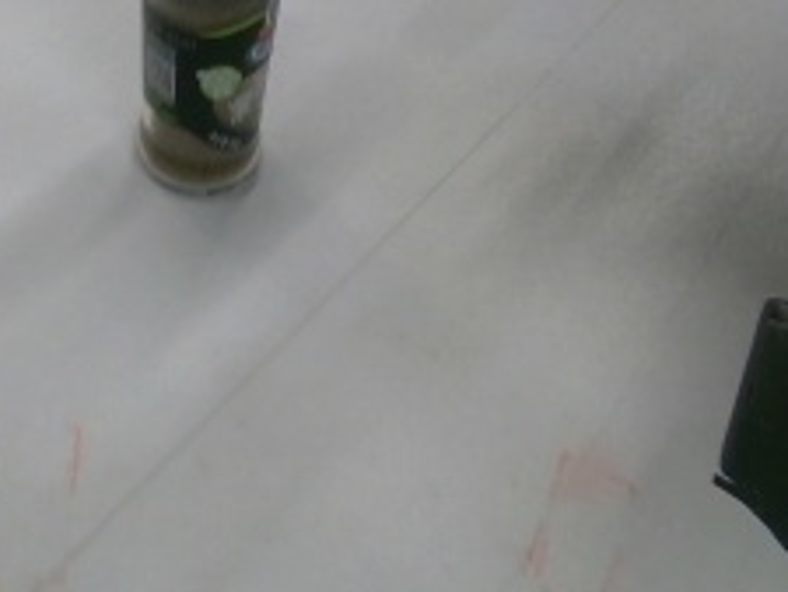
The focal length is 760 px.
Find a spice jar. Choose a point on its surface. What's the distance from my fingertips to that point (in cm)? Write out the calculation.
Where the fingertips would meet: at (335, 359), depth ≈ 10.8 cm
Spice jar: at (211, 12), depth ≈ 18.9 cm
Forward = object depth − fingertip depth = 18.9 − 10.8 = 8.1 cm
Right of the fingertips ≈ -2.7 cm
Down from the fingertips ≈ -9.0 cm
Straight-line distance = √(forward² + right² + down²) = √(8.1² + (-2.7)² + (-9.0)²) = 12.4 cm
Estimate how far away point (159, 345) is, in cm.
22.1
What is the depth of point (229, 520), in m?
0.200
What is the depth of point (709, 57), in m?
0.337
